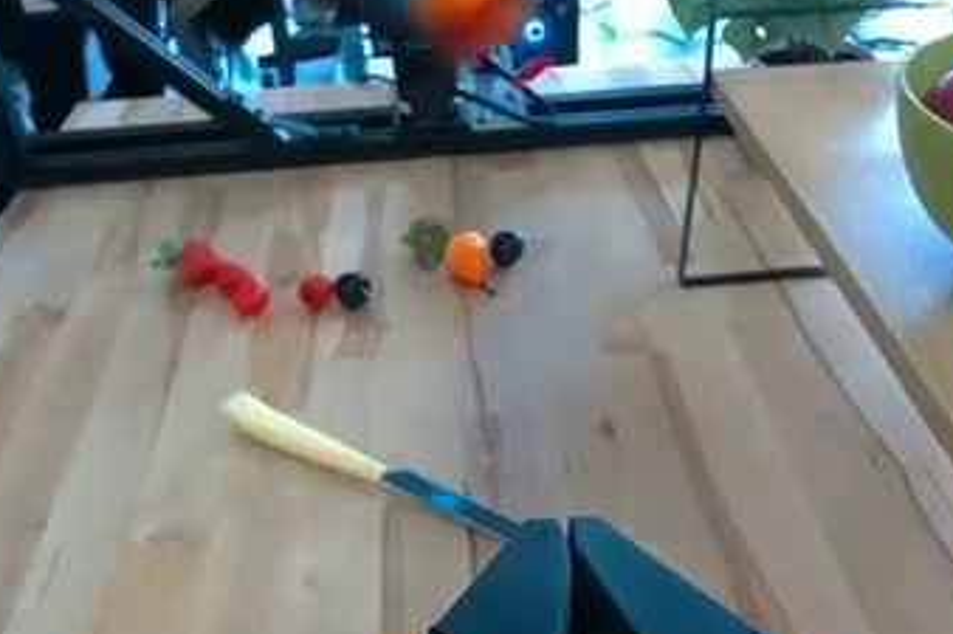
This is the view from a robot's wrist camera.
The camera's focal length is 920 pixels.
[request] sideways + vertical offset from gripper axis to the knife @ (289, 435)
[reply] Go 0.125 metres to the left and 0.134 metres down.
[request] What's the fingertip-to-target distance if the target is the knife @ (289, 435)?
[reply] The knife @ (289, 435) is 0.417 metres away.
